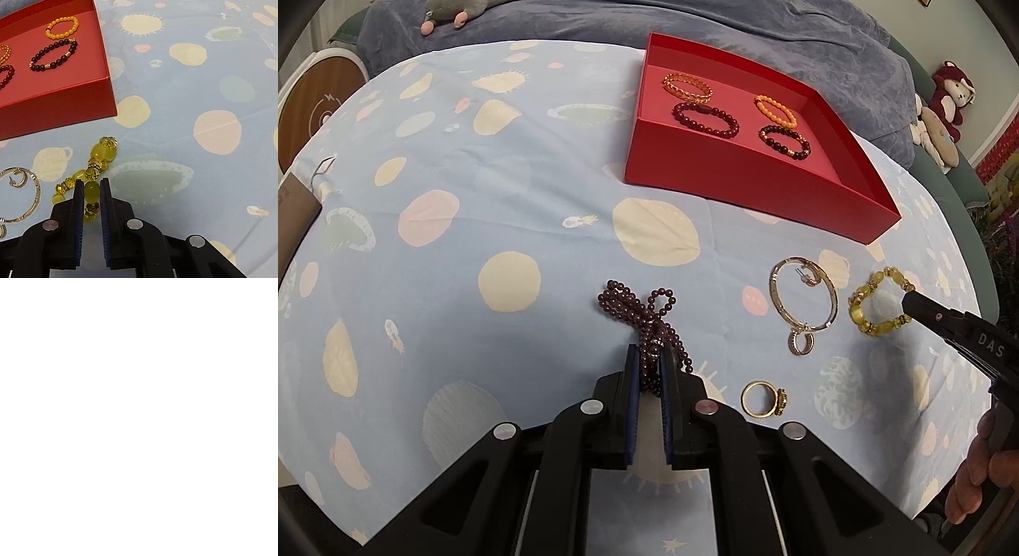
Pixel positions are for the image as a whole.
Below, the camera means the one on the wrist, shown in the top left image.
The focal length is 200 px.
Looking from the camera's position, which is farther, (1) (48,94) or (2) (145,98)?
(2) (145,98)

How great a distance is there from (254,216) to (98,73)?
210 millimetres

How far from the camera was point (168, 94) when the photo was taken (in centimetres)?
19.5

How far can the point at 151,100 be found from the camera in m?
0.193

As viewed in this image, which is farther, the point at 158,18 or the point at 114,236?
the point at 158,18

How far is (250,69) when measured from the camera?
8.18 inches

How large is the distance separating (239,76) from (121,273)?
0.222 metres

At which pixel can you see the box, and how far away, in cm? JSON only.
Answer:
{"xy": [32, 120], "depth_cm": 16.3}

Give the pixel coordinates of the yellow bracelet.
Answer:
[91,174]

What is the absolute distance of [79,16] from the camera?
28.7 cm

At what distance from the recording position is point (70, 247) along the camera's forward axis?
0.223 feet

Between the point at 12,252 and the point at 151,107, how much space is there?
0.530 ft

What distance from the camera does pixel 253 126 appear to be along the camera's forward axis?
0.569 ft

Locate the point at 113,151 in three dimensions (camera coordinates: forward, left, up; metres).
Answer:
(0.165, 0.021, -0.010)

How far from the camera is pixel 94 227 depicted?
0.140 metres

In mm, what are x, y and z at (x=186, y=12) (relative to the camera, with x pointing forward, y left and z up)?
(274, -88, 198)

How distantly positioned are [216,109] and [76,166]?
0.139 metres

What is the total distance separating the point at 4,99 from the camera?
210mm

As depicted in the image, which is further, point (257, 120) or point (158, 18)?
point (158, 18)
